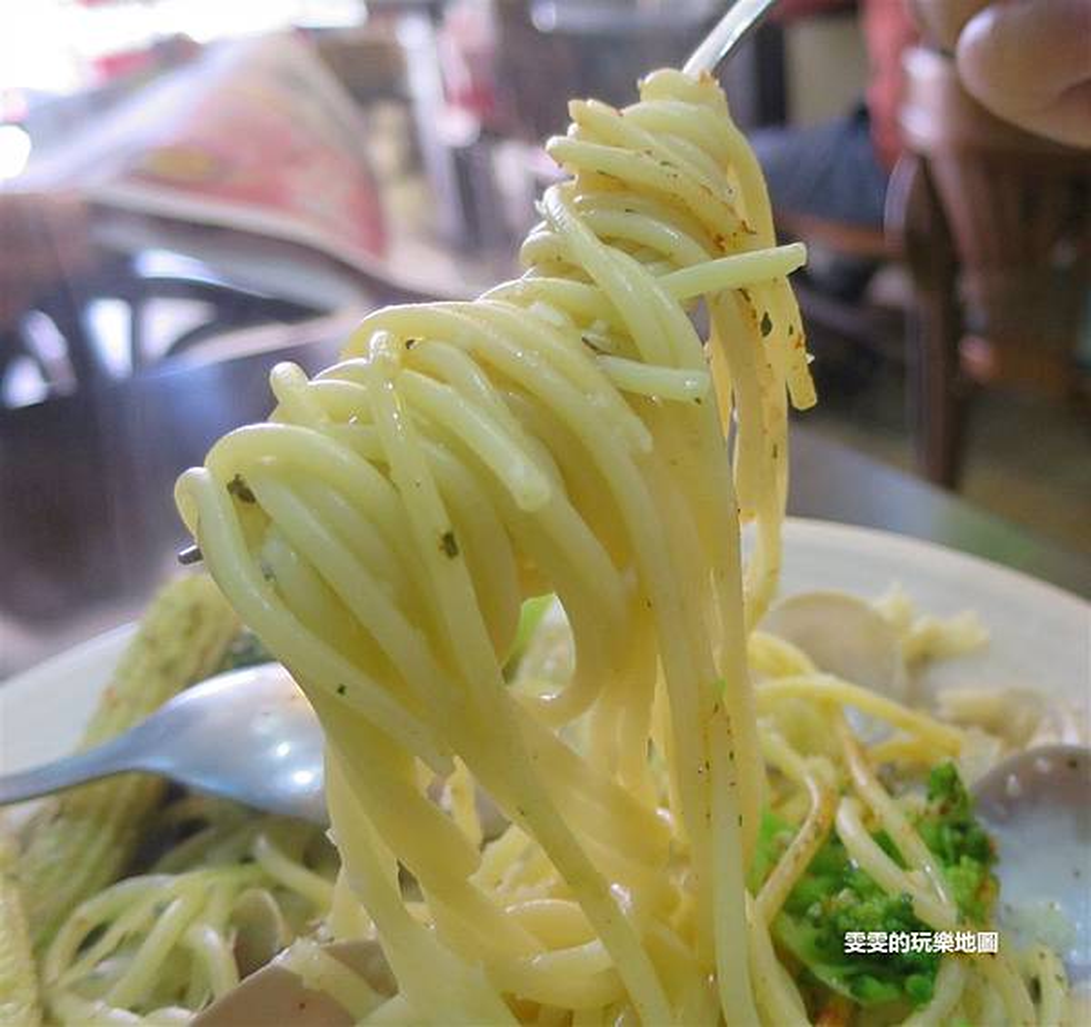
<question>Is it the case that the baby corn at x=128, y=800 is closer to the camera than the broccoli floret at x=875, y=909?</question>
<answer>no</answer>
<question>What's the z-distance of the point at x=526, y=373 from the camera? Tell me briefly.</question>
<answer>Roughly 0.193 meters.</answer>
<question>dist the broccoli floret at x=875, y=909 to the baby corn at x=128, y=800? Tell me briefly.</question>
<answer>Close to 0.121 meters.</answer>
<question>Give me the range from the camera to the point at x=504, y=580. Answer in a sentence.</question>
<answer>It's 0.198 meters away.</answer>
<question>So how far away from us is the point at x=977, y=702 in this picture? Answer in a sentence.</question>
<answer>The depth is 0.281 meters.</answer>
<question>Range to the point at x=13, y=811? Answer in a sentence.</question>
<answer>The camera is 0.285 meters from the point at x=13, y=811.</answer>
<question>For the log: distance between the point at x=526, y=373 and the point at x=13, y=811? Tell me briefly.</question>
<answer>~0.140 meters</answer>
